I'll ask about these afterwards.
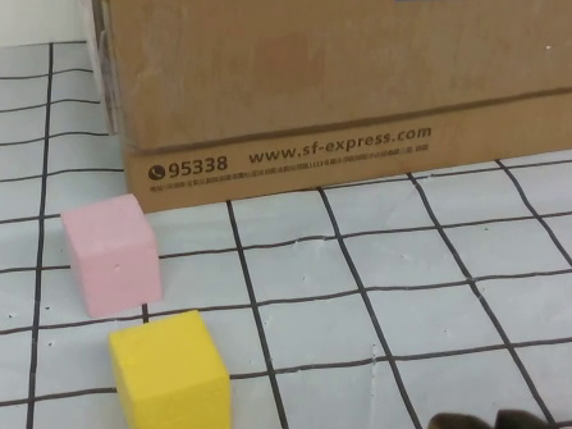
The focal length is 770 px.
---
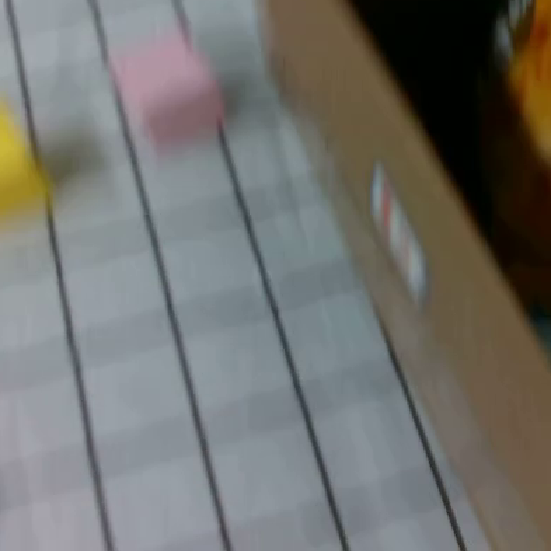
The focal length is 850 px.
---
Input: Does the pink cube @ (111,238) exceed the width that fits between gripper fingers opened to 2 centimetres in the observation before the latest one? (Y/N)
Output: Y
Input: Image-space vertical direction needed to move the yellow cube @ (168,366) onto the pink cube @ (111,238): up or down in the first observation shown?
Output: Up
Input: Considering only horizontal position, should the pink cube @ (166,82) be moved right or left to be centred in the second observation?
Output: Right
